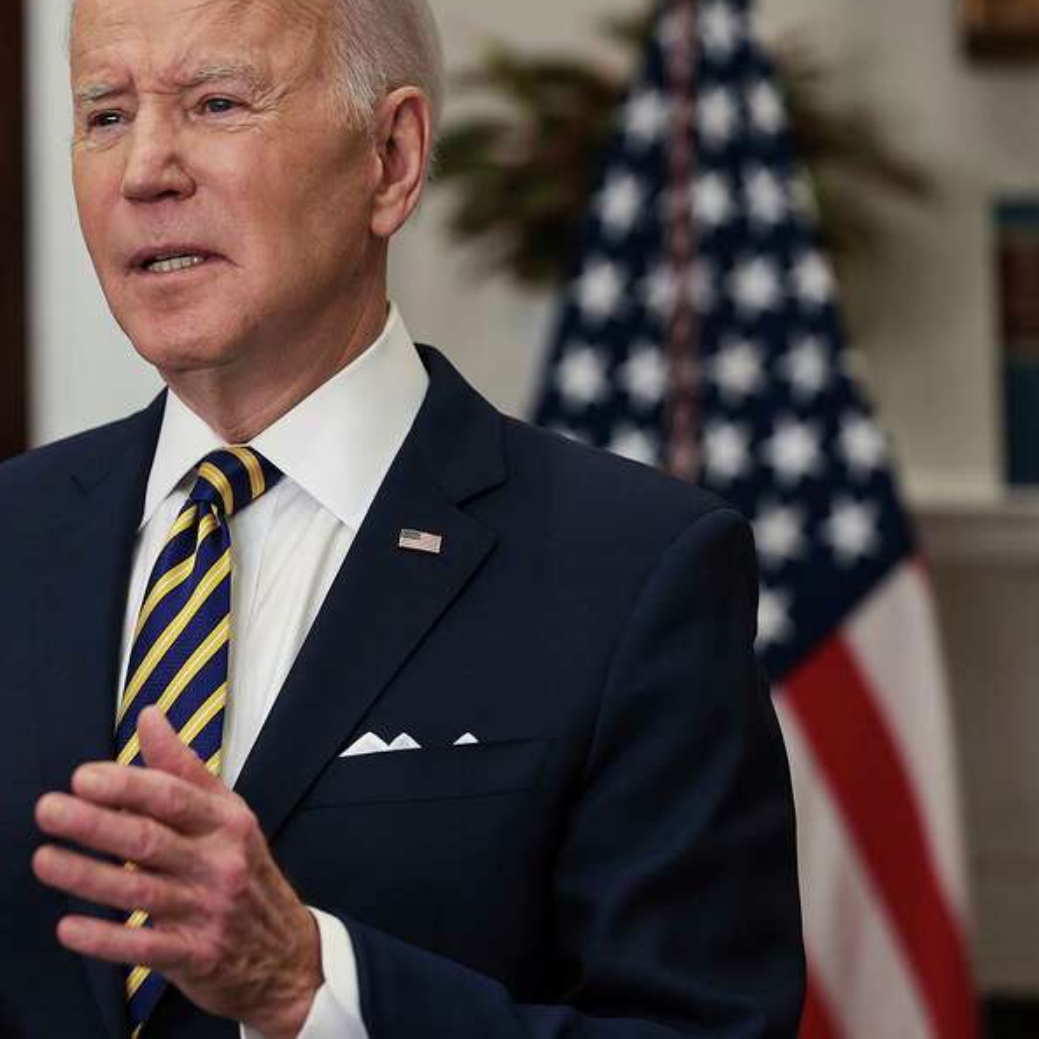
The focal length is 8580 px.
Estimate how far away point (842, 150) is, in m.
6.045
